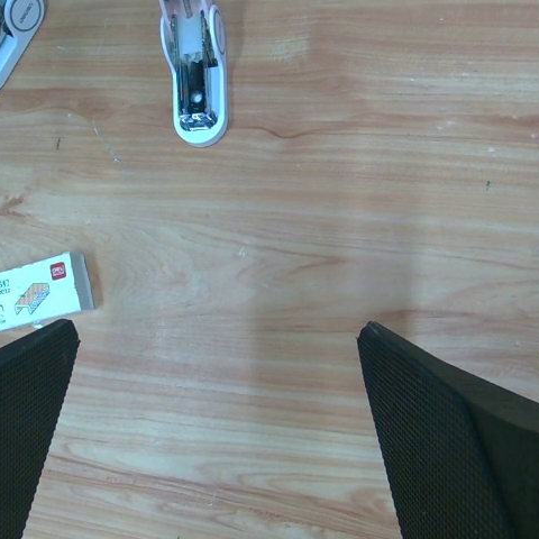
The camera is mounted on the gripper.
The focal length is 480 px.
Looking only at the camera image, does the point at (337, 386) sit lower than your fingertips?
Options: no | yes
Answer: yes
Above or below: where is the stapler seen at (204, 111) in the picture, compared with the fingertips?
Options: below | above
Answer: above
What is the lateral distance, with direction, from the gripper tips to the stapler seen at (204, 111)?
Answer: Left 0.4 inches.
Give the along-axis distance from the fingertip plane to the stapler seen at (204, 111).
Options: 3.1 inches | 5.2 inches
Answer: 5.2 inches
